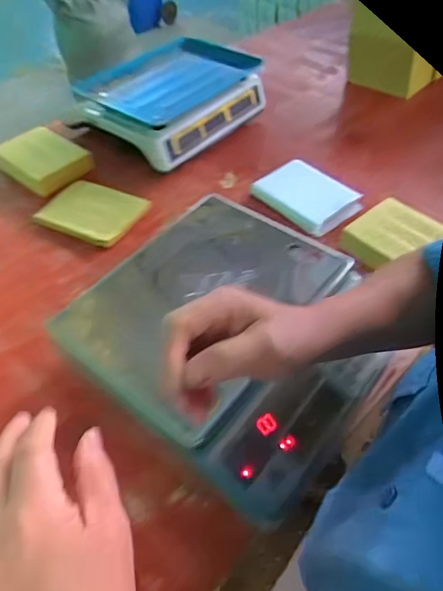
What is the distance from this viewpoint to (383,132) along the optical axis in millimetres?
1050

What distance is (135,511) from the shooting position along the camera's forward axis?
47.2 centimetres

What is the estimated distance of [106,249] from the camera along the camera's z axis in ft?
2.35

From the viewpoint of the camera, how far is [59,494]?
238mm

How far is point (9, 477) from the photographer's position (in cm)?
24.3

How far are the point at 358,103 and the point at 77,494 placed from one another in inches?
43.91

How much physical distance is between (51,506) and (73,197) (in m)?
0.64

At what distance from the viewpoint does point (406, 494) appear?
0.28 m

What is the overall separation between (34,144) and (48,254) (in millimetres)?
260

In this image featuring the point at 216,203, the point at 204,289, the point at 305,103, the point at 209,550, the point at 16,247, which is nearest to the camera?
the point at 209,550

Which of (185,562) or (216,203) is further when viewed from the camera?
(216,203)

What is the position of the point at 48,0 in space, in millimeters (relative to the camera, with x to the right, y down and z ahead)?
(-899, -1530, 2314)

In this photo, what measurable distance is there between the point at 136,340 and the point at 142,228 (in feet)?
1.04

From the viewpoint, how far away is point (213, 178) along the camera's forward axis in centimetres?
87.2

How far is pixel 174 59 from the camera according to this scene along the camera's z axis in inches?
38.49

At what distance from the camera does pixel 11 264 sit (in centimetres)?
70.1

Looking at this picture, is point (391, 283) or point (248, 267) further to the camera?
point (248, 267)

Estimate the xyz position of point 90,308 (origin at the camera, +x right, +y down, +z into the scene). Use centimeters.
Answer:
(-14.7, 1.4, 50.0)

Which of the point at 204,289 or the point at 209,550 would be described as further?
the point at 204,289

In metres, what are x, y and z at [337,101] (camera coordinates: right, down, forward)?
(0.291, -0.489, 1.125)

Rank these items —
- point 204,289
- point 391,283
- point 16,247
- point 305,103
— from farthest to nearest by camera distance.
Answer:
1. point 305,103
2. point 16,247
3. point 204,289
4. point 391,283

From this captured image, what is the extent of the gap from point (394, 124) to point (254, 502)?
960 mm

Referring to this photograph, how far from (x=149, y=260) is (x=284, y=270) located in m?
0.17
